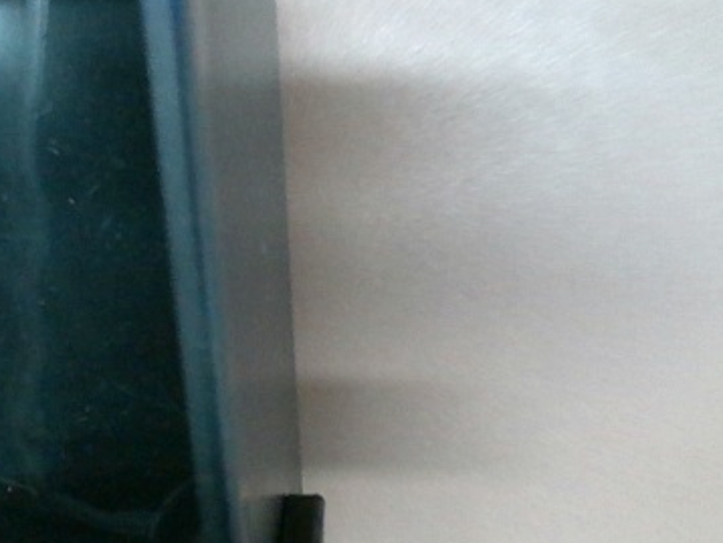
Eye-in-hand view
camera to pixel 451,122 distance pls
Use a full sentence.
From the viewpoint of this photo, pixel 451,122 is 0.209 m away.
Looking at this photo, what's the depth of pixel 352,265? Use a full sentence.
The z-distance from the camera to pixel 352,265 is 0.218 m.
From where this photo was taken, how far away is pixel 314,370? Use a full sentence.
Seen from the camera, pixel 314,370 lies at a depth of 0.225 m.
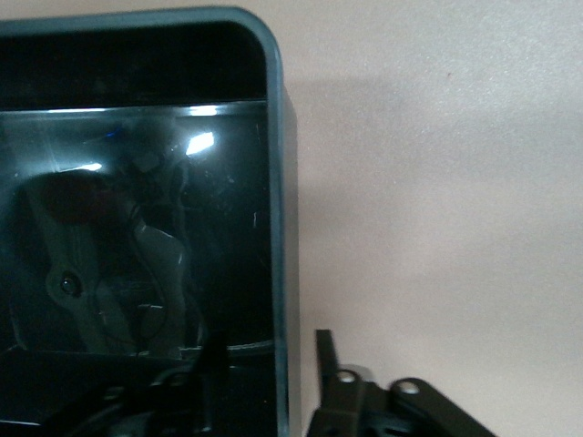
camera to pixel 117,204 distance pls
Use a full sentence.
From the viewpoint of this photo, pixel 117,204 is 0.218 m away.
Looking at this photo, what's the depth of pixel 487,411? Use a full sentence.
The z-distance from the camera to pixel 487,411 is 0.212 m.
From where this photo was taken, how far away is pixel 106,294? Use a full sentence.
Seen from the camera, pixel 106,294 lies at a depth of 0.233 m.
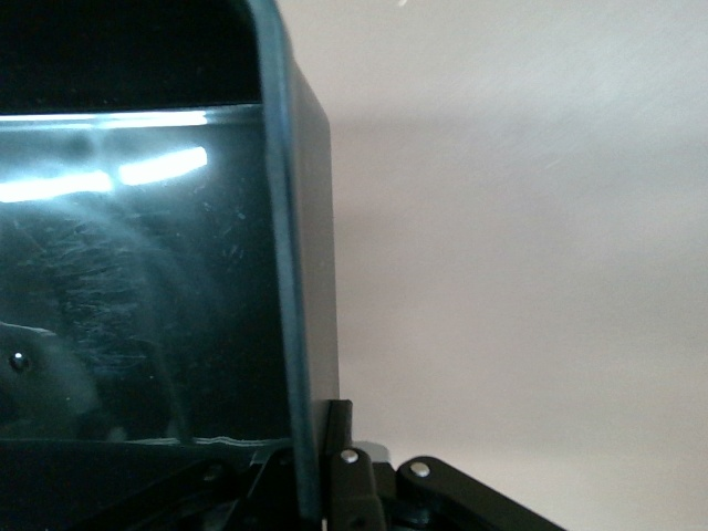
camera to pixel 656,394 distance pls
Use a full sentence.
From the viewpoint of this photo, pixel 656,394 is 0.330 m away.
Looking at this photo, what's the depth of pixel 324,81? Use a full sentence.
The z-distance from the camera to pixel 324,81 is 0.307 m.
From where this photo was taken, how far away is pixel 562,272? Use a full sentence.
Seen from the camera, pixel 562,272 lies at a depth of 0.317 m.
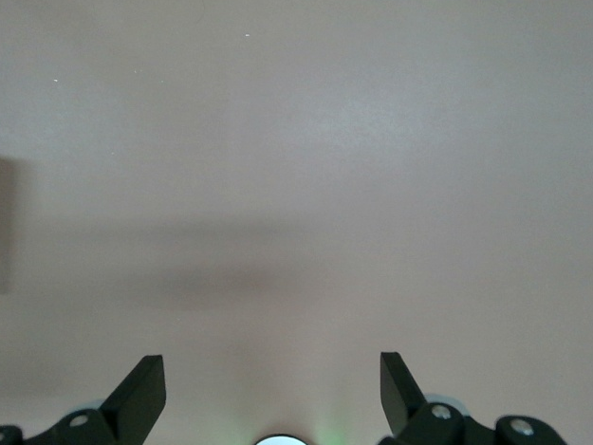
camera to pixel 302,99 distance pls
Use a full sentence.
From the viewpoint of this photo, pixel 302,99 is 0.620 m away.
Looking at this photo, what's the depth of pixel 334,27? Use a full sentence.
The z-distance from the camera to pixel 334,27 is 0.600 m.
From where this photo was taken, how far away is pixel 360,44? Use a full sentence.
Seen from the camera, pixel 360,44 lies at a depth of 0.603 m.
